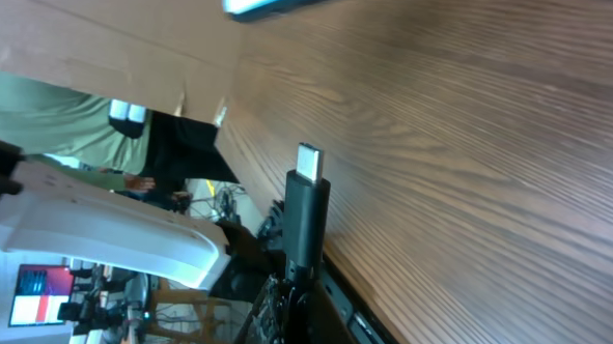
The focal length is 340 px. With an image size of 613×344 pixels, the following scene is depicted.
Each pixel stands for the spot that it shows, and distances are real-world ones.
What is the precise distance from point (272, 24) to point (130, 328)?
158.7cm

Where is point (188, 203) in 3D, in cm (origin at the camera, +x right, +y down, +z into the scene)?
(-114.6, 30.7, 324.3)

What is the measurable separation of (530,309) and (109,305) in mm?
1826

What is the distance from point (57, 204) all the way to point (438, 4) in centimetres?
41.9

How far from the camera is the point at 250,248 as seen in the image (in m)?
0.377

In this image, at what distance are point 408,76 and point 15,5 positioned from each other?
0.702 meters

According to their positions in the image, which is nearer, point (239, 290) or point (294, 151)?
point (239, 290)

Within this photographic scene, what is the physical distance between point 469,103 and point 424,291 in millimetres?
193

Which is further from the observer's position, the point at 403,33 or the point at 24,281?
the point at 24,281

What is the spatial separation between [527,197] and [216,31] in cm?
73.0

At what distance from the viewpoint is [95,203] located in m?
0.280

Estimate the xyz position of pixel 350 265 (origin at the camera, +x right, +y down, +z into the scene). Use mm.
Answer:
(55, 119, 428)

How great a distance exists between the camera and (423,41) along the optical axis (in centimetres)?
38.6

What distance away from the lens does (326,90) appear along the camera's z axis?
1.723ft

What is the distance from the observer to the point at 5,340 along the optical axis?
2.763m

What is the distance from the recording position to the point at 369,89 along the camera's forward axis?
447mm

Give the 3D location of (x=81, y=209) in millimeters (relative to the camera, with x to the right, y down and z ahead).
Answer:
(-182, 31, 268)

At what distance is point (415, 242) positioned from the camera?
0.356 metres

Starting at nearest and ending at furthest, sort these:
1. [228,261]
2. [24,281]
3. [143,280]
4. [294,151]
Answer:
[228,261], [294,151], [143,280], [24,281]

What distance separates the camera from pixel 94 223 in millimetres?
277

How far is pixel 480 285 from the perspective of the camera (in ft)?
0.973

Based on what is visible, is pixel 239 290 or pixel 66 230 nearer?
pixel 66 230

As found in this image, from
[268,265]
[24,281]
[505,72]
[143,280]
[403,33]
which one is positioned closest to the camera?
[505,72]
